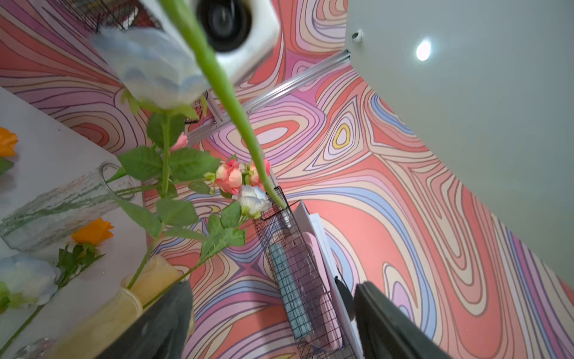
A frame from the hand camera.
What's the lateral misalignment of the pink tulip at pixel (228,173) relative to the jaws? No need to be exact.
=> Left: 102 mm
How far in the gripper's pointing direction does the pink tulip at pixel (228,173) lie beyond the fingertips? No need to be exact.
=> 304 mm
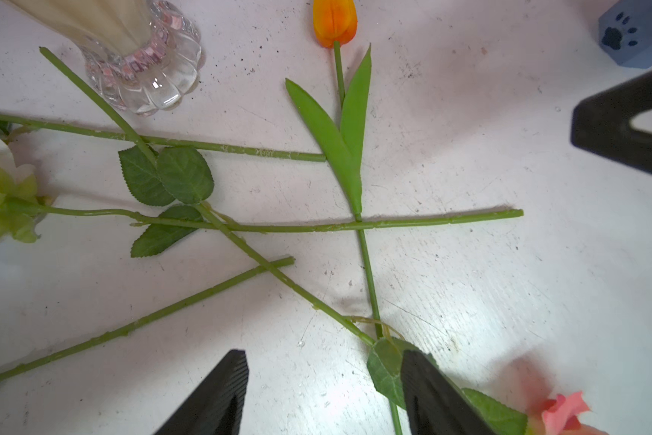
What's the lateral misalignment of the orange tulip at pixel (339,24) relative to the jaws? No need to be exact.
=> Right: 13 mm
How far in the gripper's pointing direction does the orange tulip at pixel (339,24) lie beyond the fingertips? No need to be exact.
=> 172 mm
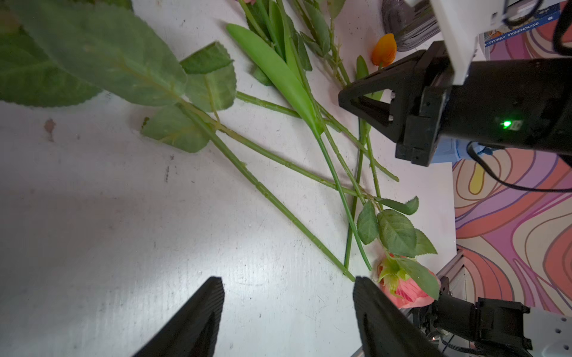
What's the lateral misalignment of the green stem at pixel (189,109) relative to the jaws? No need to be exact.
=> Left: 64 mm
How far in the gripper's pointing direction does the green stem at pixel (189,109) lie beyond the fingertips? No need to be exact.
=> 73 mm
